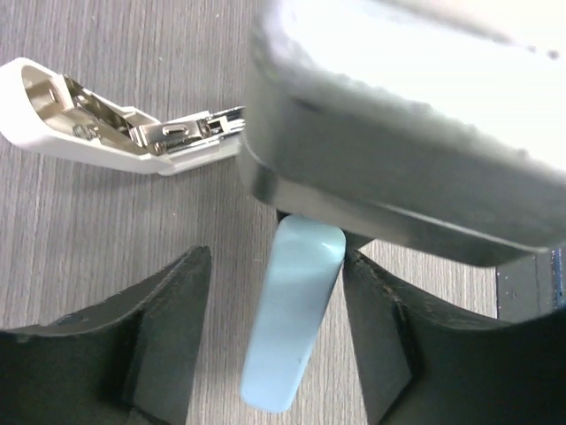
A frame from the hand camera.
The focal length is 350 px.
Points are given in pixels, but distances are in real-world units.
<question>The spot at pixel 32,289 is how far from the spot at pixel 233,145?</question>
<answer>Measured point to point, the spot at pixel 233,145 and the spot at pixel 32,289 are 148 mm apart.</answer>
<question>how far away is the spot at pixel 202,253 from the spot at pixel 221,147</question>
<answer>The distance separating the spot at pixel 221,147 and the spot at pixel 202,253 is roughly 105 mm.</answer>
<question>Estimate the real-world distance between the spot at pixel 187,90 and the spot at pixel 429,374.</question>
<answer>The spot at pixel 187,90 and the spot at pixel 429,374 are 226 mm apart.</answer>
<question>Is the spot at pixel 187,90 or the spot at pixel 429,374 the nearer one?</question>
<answer>For the spot at pixel 187,90 versus the spot at pixel 429,374, closer to the camera is the spot at pixel 429,374.</answer>
<question>What's the depth to the spot at pixel 221,147?</question>
<answer>The camera is separated from the spot at pixel 221,147 by 221 mm.</answer>
